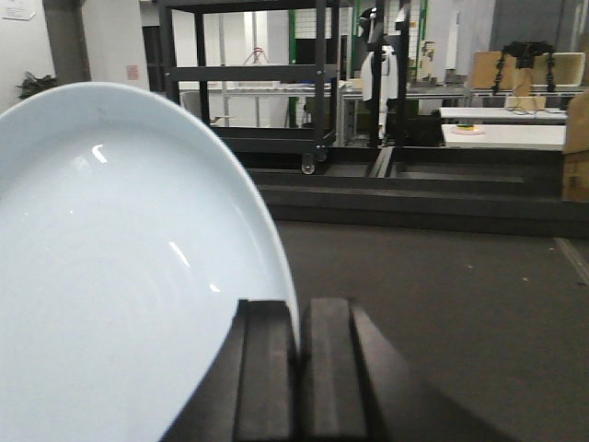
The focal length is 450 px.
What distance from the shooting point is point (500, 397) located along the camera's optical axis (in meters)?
0.545

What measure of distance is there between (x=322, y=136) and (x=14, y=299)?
1.553 metres

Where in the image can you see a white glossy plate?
[111,277]

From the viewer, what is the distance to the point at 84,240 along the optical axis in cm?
17.9

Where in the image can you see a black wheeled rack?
(259,75)

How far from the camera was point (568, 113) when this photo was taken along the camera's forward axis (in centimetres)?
107.4

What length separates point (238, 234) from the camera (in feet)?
0.527

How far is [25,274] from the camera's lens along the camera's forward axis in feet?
0.597

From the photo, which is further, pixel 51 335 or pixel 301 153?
pixel 301 153

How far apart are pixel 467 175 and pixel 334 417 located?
1664 millimetres

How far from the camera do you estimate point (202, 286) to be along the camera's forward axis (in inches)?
6.47

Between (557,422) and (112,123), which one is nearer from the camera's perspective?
(112,123)

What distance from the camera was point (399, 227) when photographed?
3.379 feet

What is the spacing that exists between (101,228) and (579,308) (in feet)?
2.503

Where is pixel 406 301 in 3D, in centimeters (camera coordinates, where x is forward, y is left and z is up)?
(74.8, -18.4, -15.7)

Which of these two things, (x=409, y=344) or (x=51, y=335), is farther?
(x=409, y=344)

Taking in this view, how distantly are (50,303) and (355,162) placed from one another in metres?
1.732

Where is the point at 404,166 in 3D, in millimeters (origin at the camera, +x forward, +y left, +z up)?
(1784, -432, 156)

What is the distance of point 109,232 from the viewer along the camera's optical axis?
0.581 feet
